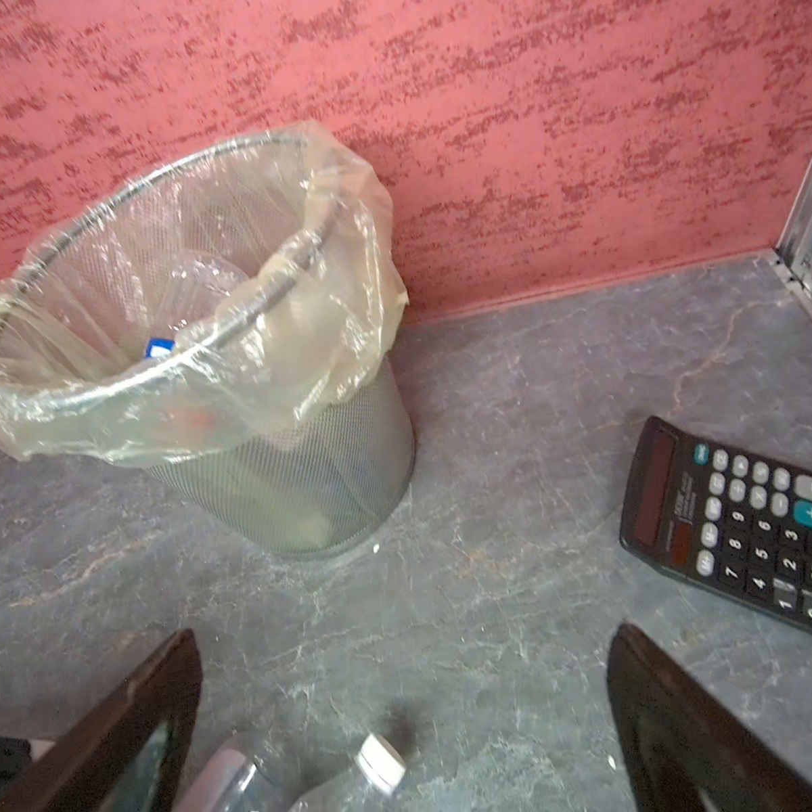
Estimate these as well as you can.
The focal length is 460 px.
Q1. Looking at the image, how far left or right of the fingertips is the black calculator at (x=732, y=517) in millimeters?
A1. right by 260 mm

Q2. What left/right and up/down correction puts the bottle at (x=380, y=759) dead ahead of the jaws in millimeters?
A2. left by 9 mm, down by 256 mm

